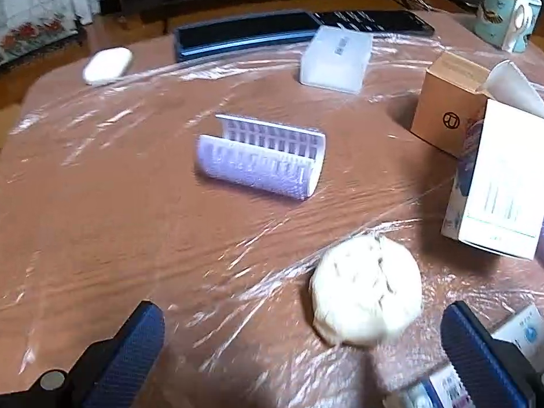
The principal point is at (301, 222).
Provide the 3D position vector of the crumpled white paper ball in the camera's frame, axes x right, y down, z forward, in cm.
[3.0, 3.5, 15.7]

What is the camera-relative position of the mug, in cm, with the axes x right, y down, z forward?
[26.1, -25.1, 34.2]

